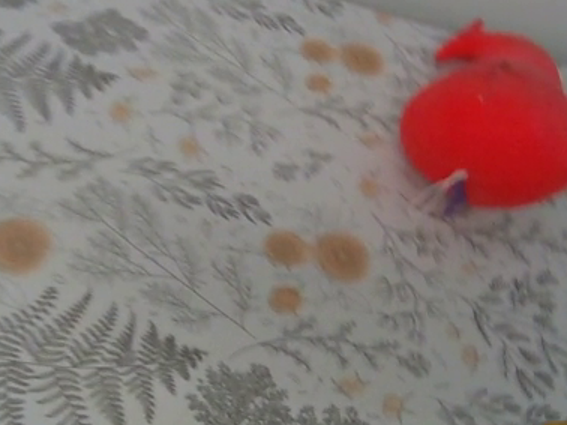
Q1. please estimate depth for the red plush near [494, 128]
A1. About 39.6 cm

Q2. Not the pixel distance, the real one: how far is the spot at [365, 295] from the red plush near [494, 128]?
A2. About 13.7 cm

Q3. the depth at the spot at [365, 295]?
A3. About 40.4 cm

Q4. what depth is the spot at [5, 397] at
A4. About 31.2 cm

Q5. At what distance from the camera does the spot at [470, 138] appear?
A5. About 40.1 cm

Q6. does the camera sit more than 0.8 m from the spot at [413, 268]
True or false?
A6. False

